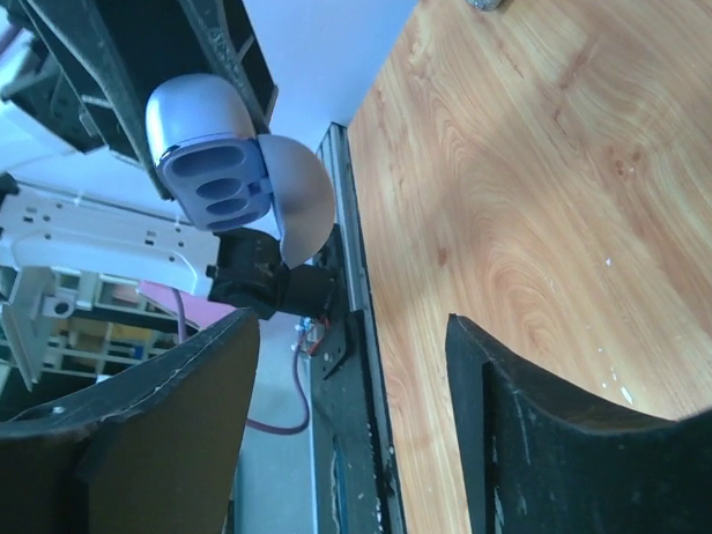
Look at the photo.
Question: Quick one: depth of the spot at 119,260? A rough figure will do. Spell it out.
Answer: Four hundred eighty-two millimetres.

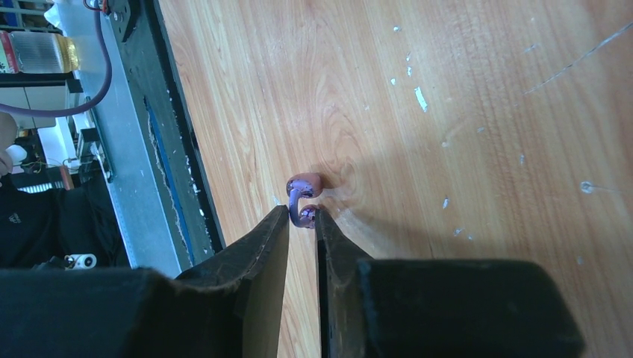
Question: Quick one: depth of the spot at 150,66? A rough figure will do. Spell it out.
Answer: Three hundred twenty-six millimetres.

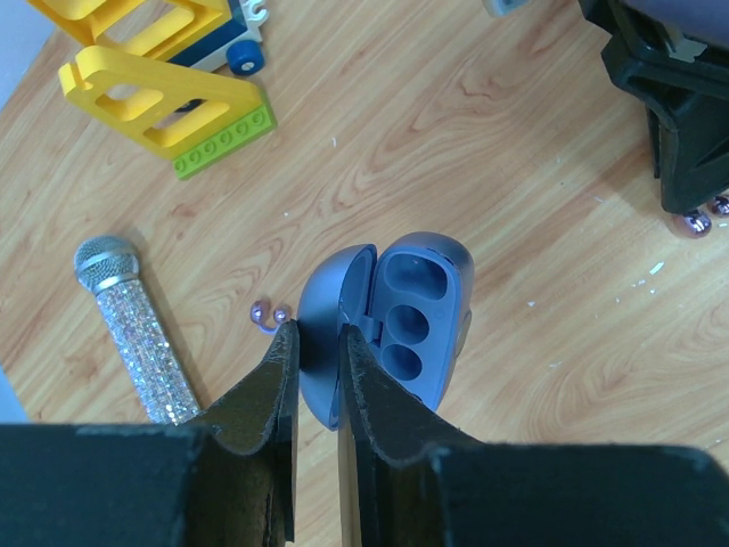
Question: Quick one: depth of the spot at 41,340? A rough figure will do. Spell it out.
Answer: Four hundred sixty-eight millimetres.

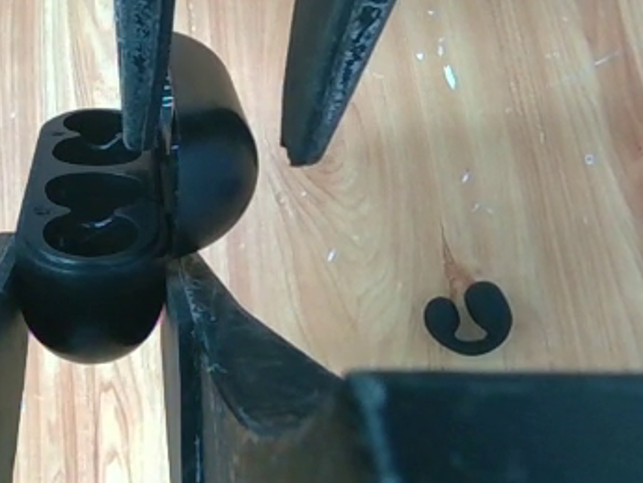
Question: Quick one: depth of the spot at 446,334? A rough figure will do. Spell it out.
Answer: Two hundred eighty-seven millimetres.

